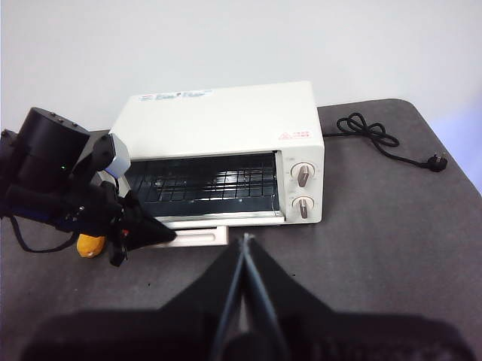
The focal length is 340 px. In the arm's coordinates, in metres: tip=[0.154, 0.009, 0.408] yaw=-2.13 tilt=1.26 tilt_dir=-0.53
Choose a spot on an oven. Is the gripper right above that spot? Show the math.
Oven: pixel (223, 147)
Going straight down, the gripper lands: below the image
Gap right in the image ≈ -0.050 m
Gap up in the image ≈ 0.342 m
Image right, in the arm's axes = (cos(yaw), sin(yaw)) = (cos(-2.13), sin(-2.13)) = (-0.531, -0.848)
Image up, in the arm's axes = (-sin(yaw), cos(yaw)) = (0.848, -0.531)
Move = gap right · image right + gap up · image up = -0.050 · (-0.531, -0.848) + 0.342 · (0.848, -0.531) = (0.317, -0.139) m
Target = tip + move = (0.154, 0.009) + (0.317, -0.139) = (0.471, -0.130) m
Length of the move = √(0.317² + (-0.139)²) = 0.346 m
Lined up (within 0.02 m)? 0.346 ≥ 0.02, so no
